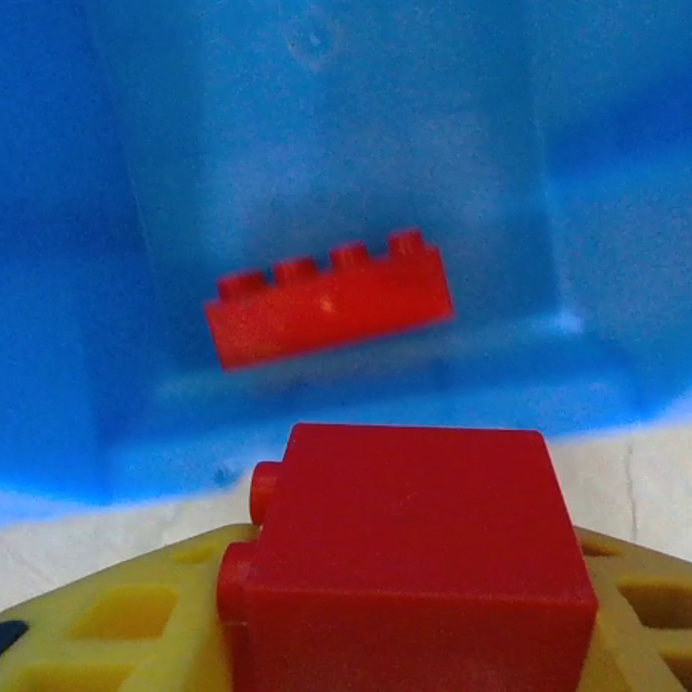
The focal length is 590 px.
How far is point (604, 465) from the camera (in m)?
0.197
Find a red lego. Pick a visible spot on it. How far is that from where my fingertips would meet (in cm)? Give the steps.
Where the fingertips would meet: at (396, 557), depth ~ 9.3 cm
Red lego: at (412, 564), depth ~ 6.6 cm
Forward = object depth - fingertip depth = 6.6 - 9.3 = -2.7 cm
Right of the fingertips ~ 0.1 cm
Down from the fingertips ~ -0.9 cm
Total distance = sqrt(forward**2 + right**2 + down**2) = sqrt((-2.7)**2 + 0.1**2 + (-0.9)**2) = 2.8 cm
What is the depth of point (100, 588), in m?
0.070
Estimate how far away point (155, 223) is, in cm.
18.0
